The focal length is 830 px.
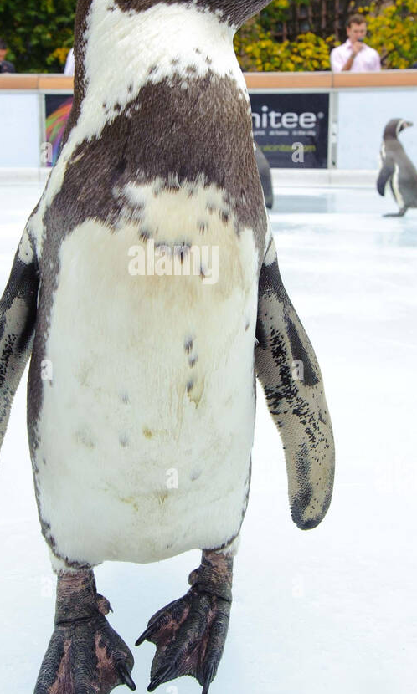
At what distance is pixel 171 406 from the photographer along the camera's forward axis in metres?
0.98

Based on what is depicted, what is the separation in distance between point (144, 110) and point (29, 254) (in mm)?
256

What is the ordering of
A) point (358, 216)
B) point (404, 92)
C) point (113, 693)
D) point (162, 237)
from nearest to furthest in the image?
point (162, 237), point (113, 693), point (358, 216), point (404, 92)

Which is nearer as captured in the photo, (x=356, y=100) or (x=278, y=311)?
(x=278, y=311)

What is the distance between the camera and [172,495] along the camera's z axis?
1045 millimetres

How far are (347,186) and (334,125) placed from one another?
725 mm

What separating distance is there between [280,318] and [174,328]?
0.24 metres

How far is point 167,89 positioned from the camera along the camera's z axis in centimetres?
92

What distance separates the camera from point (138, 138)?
3.03 ft

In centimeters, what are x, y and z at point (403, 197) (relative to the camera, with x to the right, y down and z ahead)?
(136, -105, 583)

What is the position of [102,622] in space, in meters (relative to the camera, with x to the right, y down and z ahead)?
(-0.14, 0.37, 1.14)

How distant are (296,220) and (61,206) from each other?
4.71 m

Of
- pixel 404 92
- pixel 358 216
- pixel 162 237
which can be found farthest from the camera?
pixel 404 92

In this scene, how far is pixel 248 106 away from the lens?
102 centimetres

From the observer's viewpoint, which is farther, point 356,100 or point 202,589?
point 356,100

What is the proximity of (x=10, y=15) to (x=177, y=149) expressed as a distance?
15.8 metres

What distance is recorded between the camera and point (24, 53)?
50.3 ft

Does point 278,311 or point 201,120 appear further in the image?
point 278,311

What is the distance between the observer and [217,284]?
942 millimetres

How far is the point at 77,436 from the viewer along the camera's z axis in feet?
3.36

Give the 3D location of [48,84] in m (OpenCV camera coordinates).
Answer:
(-1.76, -2.89, 8.92)

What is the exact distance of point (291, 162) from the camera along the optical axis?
8957 mm

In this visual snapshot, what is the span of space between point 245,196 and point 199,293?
0.14m
